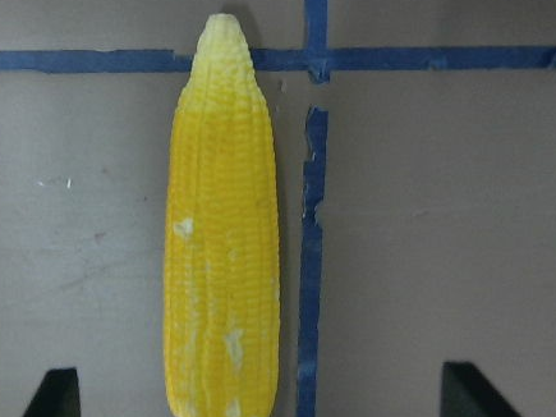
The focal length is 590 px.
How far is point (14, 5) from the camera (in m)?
0.25
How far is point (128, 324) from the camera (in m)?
0.29
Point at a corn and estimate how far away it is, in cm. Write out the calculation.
Pixel: (221, 261)
Edge pixels: (166, 228), (278, 228)
Span in pixels = 278 - 166 = 112 px
Actual span ~ 4.6 cm
Distance from the camera = focal length * actual span / span in pixels = 590 * 4.6 / 112 = 24.2 cm
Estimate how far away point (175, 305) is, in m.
0.24
